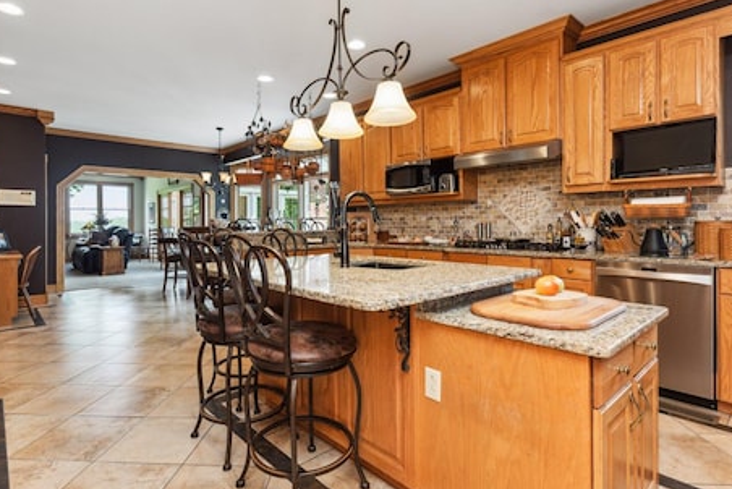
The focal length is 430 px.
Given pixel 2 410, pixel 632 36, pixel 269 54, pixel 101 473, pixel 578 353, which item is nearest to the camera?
pixel 578 353

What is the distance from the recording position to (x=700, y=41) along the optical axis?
8.97 feet

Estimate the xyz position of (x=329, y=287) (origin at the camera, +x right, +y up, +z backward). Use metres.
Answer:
(-0.14, -0.16, -1.62)

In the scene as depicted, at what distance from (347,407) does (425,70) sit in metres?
3.35

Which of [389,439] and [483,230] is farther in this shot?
[483,230]

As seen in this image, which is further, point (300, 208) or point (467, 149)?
point (300, 208)

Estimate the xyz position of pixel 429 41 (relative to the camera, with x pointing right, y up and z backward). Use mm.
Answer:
(521, 1693, -3479)

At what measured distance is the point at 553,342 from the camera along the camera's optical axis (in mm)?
1242

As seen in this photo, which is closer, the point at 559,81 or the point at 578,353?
the point at 578,353

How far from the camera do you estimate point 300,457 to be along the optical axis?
209cm

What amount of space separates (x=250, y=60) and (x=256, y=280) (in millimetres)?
2717

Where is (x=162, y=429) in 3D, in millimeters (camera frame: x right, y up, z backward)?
(-1108, -996, -2335)

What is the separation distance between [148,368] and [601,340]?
3.19 metres

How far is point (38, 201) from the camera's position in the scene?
18.9 feet

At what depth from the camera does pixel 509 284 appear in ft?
6.55

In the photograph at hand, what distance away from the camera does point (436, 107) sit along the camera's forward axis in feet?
13.8

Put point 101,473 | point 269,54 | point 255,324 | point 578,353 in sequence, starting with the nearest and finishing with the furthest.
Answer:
point 578,353, point 255,324, point 101,473, point 269,54

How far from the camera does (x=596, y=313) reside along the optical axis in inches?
56.2

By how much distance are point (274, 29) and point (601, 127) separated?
8.35 feet

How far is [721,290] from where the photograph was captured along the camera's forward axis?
253 cm

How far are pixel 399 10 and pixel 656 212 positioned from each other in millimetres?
2227

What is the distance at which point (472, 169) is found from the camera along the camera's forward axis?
4.24 meters

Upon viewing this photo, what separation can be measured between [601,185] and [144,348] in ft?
13.0
